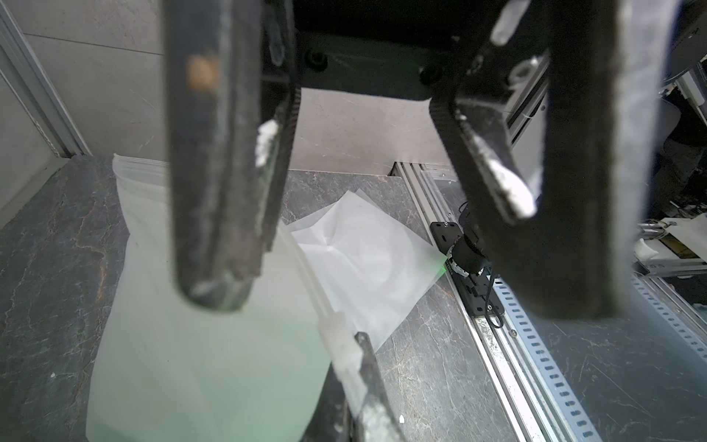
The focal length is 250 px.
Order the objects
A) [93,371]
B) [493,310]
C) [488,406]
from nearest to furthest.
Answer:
[93,371]
[488,406]
[493,310]

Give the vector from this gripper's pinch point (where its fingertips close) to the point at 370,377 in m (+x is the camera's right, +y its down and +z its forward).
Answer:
(0.005, -0.004, -0.022)

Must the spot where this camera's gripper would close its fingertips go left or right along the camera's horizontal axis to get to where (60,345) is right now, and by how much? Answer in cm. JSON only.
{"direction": "left", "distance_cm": 34.2}

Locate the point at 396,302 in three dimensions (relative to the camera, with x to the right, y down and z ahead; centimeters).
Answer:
(7.3, 14.3, 41.6)

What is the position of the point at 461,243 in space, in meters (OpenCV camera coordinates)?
(0.205, 0.058, 0.468)

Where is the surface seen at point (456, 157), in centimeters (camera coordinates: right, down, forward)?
(3.3, -1.6, 7.9)

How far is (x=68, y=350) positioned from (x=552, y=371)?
66.7 centimetres

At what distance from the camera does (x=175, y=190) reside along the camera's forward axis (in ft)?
0.135

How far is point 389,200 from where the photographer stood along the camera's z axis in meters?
0.598

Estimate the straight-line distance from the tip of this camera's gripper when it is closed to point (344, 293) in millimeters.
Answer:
320

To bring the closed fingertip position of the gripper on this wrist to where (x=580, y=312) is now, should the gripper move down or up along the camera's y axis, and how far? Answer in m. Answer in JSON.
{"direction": "up", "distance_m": 0.034}

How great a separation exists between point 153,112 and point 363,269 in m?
0.529

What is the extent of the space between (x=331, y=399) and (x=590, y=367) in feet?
1.862

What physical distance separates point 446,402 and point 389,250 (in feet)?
0.761

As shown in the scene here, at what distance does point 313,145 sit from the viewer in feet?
2.088

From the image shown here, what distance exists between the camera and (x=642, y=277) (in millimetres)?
596

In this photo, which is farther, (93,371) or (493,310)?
(493,310)

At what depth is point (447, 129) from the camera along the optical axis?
8.4cm

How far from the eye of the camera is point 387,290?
0.426 meters

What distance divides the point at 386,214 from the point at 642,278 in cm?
63.5

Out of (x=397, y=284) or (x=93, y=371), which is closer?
(x=93, y=371)

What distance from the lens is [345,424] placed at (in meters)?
0.060

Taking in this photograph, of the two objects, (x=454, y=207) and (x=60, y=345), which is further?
(x=454, y=207)

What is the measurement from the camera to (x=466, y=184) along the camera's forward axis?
74 mm

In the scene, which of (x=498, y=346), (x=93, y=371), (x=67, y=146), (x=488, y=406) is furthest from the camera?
(x=67, y=146)

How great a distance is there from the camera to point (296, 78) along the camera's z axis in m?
0.089
